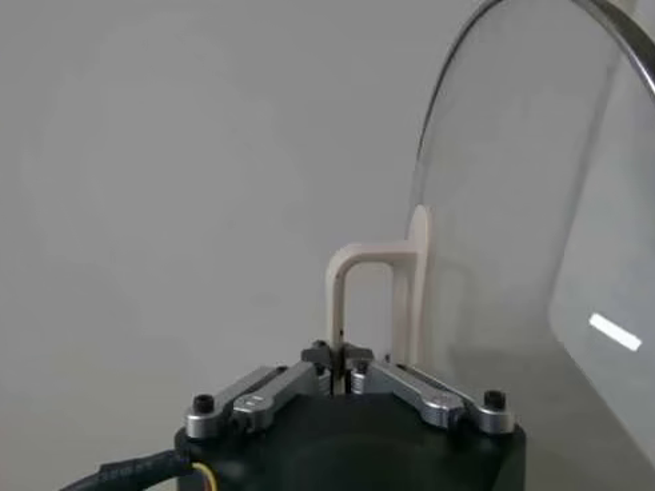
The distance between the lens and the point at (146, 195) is 59.3cm.
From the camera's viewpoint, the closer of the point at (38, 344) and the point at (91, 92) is the point at (91, 92).
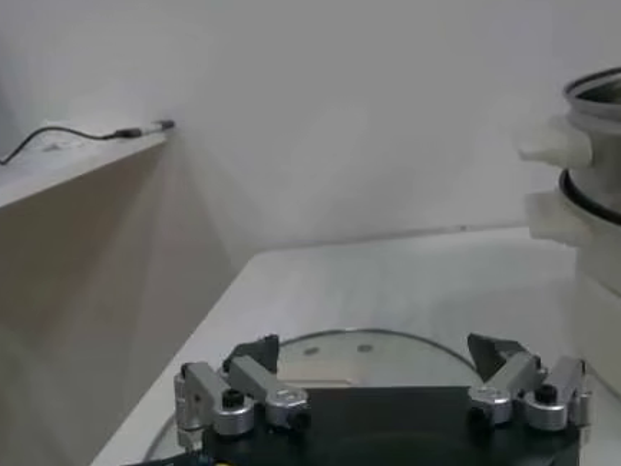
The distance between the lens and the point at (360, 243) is 70.7cm.
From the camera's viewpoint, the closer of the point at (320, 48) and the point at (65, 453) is the point at (320, 48).
